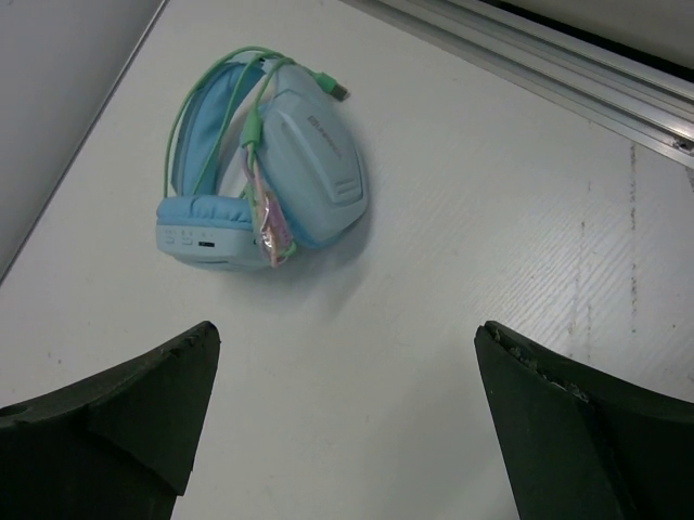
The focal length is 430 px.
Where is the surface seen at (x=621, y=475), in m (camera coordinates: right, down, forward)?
(0.045, 0.035, 0.070)

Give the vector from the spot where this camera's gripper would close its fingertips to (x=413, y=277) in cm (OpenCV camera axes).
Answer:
(4.8, -1.2, 17.4)

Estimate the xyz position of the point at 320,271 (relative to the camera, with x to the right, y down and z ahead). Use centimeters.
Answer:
(-2.7, 0.7, 36.5)

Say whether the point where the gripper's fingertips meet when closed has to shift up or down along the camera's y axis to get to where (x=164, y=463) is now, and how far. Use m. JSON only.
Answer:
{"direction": "down", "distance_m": 0.026}

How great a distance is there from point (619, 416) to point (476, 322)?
0.23m

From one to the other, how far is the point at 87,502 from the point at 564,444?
92 mm

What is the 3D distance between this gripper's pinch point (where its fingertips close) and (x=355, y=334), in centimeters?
19.2

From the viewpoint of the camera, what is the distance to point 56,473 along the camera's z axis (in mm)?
66

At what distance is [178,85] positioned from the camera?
0.51 metres

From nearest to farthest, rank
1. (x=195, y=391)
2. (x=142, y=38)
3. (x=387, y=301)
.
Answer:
(x=195, y=391)
(x=387, y=301)
(x=142, y=38)

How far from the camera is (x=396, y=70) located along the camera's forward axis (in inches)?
14.30

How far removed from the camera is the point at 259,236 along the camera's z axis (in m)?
0.27

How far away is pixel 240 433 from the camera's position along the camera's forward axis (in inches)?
14.78

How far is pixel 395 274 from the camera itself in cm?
33.1

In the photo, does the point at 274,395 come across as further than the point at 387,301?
Yes

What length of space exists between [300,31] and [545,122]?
0.26 metres

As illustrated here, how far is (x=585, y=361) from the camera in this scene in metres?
0.26

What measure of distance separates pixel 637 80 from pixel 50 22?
662mm

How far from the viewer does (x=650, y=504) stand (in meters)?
0.07

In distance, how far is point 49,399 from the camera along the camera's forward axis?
82mm

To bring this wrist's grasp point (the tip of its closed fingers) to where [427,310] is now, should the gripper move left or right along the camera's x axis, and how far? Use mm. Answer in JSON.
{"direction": "right", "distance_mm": 57}

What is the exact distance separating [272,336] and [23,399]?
0.41 m

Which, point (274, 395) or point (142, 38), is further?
point (142, 38)

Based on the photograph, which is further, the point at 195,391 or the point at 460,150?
the point at 460,150

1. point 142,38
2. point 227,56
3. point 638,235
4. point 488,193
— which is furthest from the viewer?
point 142,38

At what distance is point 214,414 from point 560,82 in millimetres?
397

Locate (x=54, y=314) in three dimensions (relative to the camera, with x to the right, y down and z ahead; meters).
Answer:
(-0.386, 0.067, 0.547)
